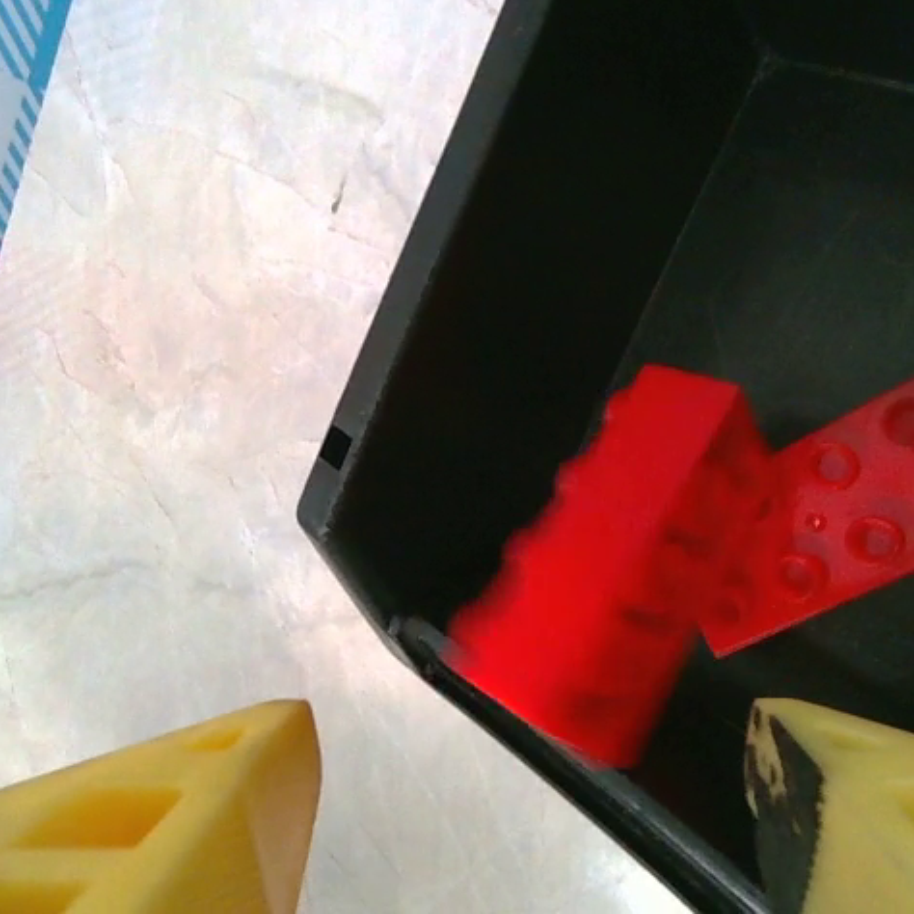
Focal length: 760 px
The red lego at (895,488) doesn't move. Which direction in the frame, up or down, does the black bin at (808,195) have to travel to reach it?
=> down
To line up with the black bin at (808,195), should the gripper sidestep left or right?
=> right
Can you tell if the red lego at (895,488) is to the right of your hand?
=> yes
